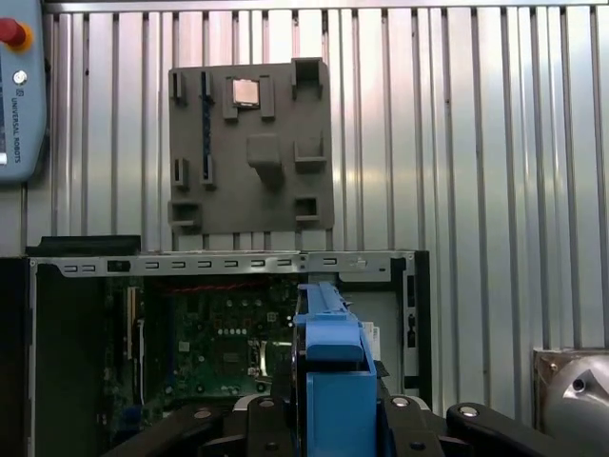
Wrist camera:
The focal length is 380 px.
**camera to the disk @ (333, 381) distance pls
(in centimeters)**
Approximately 11.6 cm.

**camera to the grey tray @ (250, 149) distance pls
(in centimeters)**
Approximately 34.4 cm.

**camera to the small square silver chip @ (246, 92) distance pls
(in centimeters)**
Approximately 47.8 cm.

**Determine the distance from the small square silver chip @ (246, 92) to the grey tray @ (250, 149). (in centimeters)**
17.0 cm or so.

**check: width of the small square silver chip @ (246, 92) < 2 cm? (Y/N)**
N

